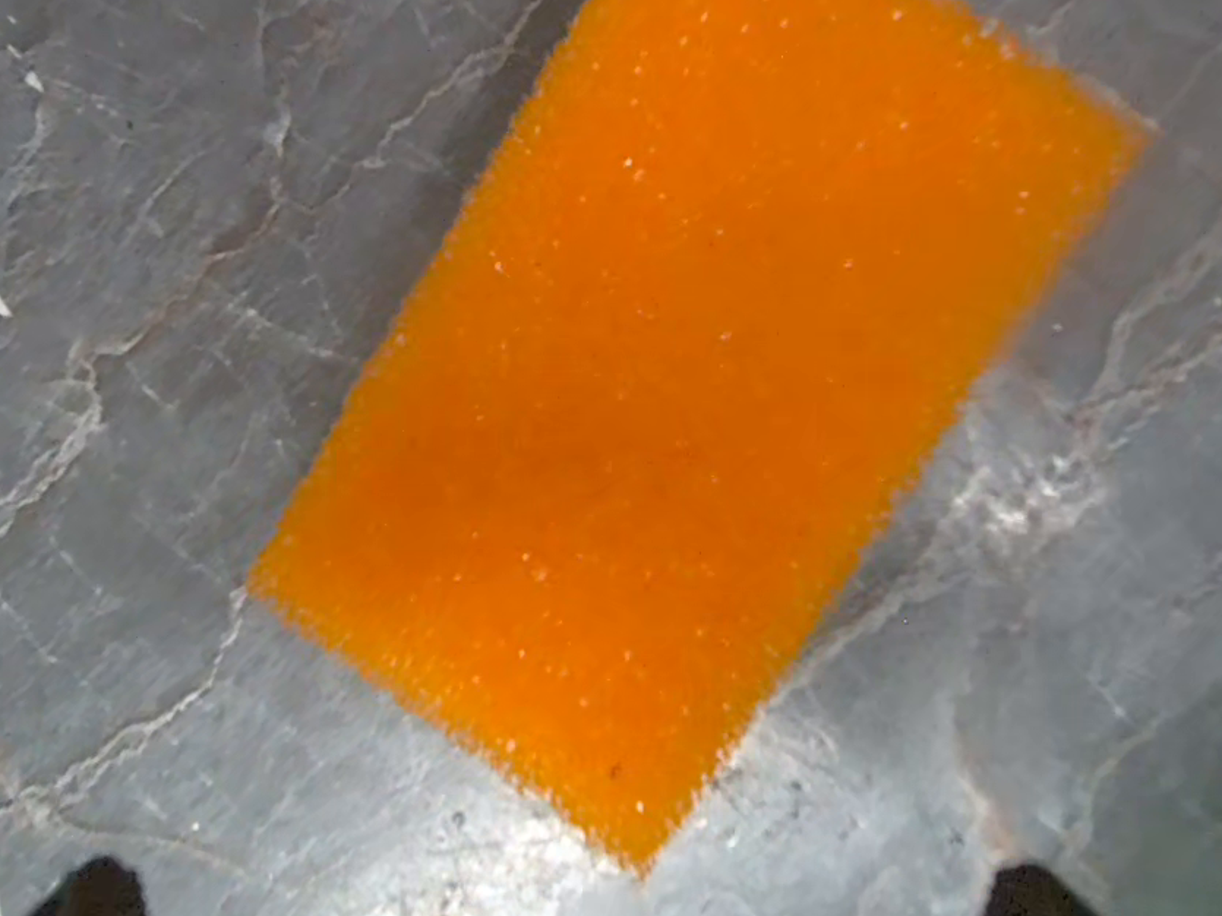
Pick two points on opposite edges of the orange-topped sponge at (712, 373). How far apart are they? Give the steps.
Actual span ≈ 6.8 cm
Opposite edges: (465, 203), (895, 499)
Span in pixels = √((895 - 465)² + (499 - 203)²) = 522 px
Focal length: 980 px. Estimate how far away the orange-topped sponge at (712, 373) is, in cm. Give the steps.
Depth = focal length × actual span / span in pixels = 980 × 6.8 / 522 = 12.8 cm
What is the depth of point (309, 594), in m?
0.138
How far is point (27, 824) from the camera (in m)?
0.165
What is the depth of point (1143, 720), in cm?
14.9
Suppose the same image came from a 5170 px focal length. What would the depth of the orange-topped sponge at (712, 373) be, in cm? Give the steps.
Depth = focal length × actual span / span in pixels = 5170 × 6.8 / 522 = 67.3 cm
